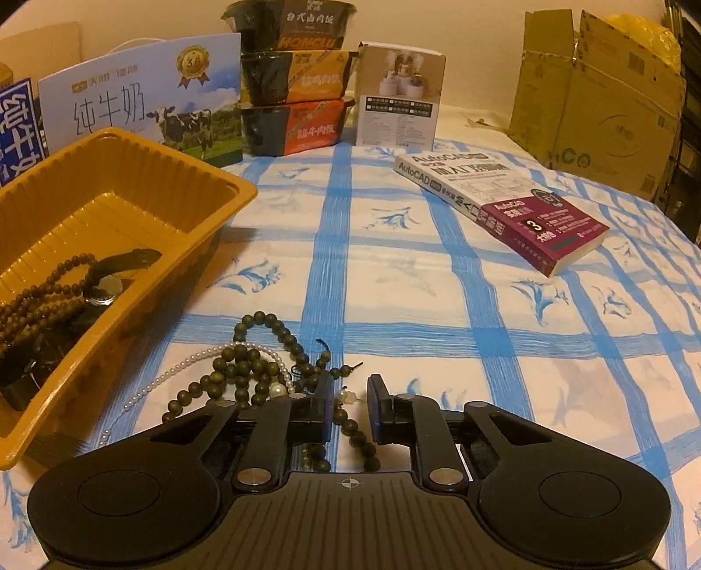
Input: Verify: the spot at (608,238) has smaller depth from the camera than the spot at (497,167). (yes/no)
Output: yes
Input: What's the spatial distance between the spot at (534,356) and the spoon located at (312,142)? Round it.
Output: I don't see a spoon.
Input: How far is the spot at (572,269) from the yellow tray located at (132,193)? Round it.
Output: about 0.45 m
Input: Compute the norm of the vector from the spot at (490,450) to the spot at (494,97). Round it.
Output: about 1.20 m
